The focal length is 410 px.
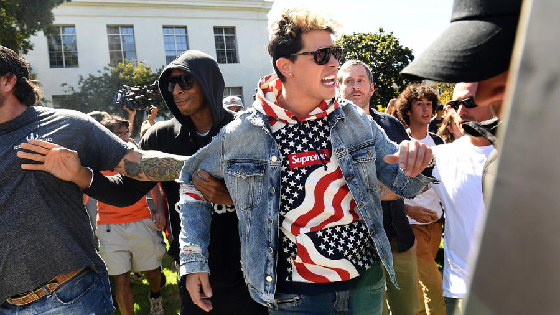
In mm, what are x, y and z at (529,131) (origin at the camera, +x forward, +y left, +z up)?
(448, -274, 28)

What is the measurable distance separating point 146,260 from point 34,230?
2.94 meters

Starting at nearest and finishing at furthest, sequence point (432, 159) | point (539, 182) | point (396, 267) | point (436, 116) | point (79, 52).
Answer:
point (539, 182), point (432, 159), point (396, 267), point (436, 116), point (79, 52)

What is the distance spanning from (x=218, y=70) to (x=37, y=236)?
1874 mm

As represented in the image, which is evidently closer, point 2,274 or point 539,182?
point 539,182

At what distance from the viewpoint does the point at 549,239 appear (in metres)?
0.46

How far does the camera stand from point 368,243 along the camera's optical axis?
2.28 m

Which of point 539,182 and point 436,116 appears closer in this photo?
point 539,182

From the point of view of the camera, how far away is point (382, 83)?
46.1 ft

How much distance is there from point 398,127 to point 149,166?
230cm

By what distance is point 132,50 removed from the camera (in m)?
25.9

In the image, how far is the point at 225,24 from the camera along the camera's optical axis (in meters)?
27.8

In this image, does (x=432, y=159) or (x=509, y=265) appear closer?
(x=509, y=265)

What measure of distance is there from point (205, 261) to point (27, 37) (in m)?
17.8

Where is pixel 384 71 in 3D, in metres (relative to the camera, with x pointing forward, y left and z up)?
(14.31, -3.68, 3.02)

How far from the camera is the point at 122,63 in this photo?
25234mm

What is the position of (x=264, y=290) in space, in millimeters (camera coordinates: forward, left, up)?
(2188, 82, -712)

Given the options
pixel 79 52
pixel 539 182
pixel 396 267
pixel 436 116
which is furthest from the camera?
pixel 79 52

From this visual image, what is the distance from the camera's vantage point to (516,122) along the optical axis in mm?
458

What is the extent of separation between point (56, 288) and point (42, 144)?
83 centimetres

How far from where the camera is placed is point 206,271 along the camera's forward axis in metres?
2.27

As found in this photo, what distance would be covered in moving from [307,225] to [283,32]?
111cm

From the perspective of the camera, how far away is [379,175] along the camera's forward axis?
7.71 feet
